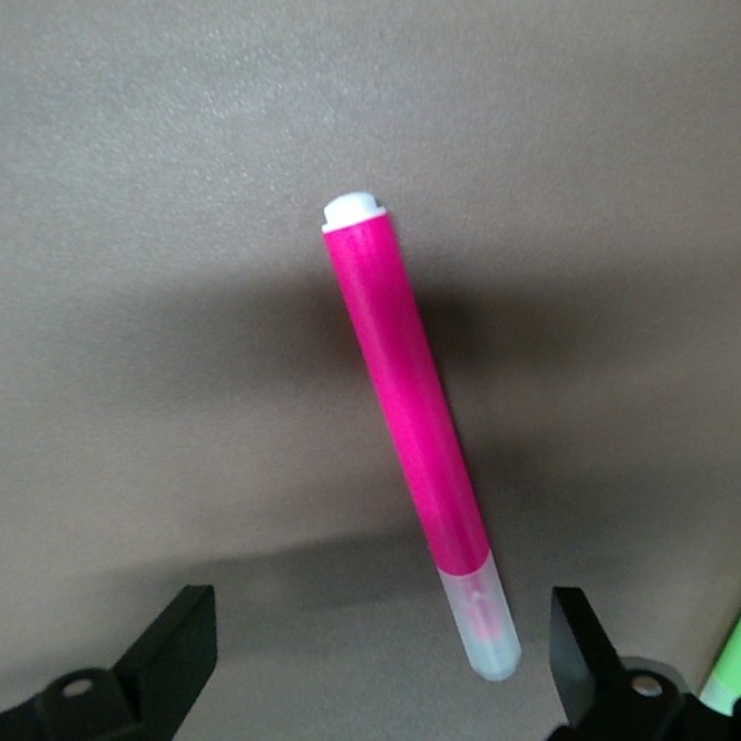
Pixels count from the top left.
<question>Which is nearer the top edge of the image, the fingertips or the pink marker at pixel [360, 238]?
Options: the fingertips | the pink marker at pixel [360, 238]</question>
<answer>the pink marker at pixel [360, 238]</answer>
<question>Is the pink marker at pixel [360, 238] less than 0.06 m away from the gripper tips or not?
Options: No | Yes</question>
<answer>No</answer>
